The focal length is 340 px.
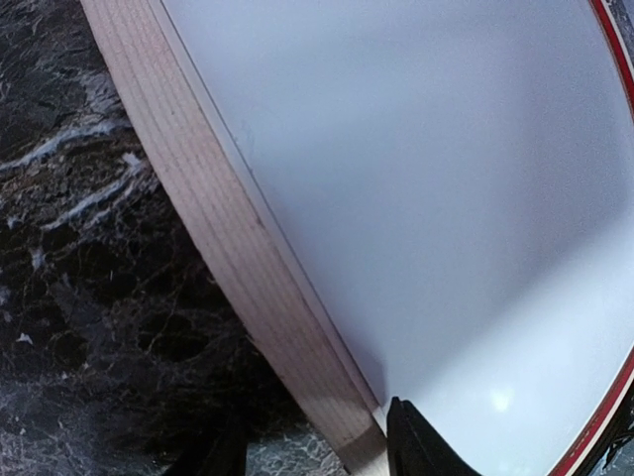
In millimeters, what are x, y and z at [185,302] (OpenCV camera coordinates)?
(-34, 18, 90)

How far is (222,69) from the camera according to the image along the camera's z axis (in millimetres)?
89

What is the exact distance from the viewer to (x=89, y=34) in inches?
2.92

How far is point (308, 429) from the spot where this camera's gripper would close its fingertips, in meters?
0.017

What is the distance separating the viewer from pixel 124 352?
0.084m

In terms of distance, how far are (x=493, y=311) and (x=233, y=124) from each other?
4.98 inches

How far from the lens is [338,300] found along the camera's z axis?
0.337 feet

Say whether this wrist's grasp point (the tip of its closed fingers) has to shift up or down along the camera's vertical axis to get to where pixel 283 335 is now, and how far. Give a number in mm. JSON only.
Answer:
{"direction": "up", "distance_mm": 31}

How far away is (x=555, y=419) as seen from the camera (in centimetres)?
15.8

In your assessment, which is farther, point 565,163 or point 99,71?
point 565,163

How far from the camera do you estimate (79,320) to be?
79 millimetres

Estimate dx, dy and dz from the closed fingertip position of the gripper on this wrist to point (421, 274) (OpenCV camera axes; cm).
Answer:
(3.8, -4.2, 2.3)

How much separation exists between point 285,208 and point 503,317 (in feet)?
0.363

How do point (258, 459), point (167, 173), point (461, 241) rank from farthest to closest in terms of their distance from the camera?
point (461, 241) > point (258, 459) > point (167, 173)

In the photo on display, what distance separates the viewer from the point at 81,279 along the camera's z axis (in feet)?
0.260

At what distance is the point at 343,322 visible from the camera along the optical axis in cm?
10.4

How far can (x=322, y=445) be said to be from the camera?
0.107 metres

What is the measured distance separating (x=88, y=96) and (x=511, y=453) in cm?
25.1

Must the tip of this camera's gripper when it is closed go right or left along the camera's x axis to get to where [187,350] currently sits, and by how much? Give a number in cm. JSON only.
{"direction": "left", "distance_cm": 3.7}

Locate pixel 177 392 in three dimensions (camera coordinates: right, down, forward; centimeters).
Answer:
(-3.9, 4.6, 9.0)

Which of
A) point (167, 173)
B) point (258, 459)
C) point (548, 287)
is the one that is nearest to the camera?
point (167, 173)

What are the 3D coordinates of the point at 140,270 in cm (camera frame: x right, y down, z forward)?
(-4.6, 0.8, 8.5)

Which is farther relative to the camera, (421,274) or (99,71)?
(421,274)

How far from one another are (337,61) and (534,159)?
0.109 m

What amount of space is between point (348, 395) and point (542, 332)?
0.128 metres

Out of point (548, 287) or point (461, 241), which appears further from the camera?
point (548, 287)

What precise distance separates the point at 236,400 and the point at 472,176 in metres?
0.118
